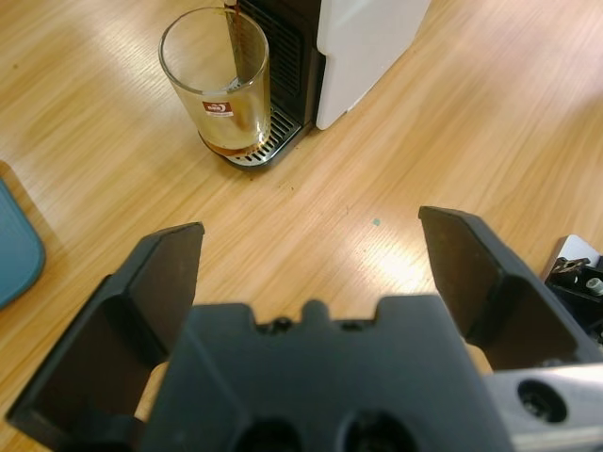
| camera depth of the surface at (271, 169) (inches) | 11.3 |
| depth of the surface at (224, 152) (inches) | 9.8 |
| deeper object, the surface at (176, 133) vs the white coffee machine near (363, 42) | surface at (176, 133) |
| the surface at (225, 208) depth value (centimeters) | 27.4 |
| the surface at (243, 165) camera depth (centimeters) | 25.9 |
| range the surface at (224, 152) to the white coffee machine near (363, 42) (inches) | 5.7 |
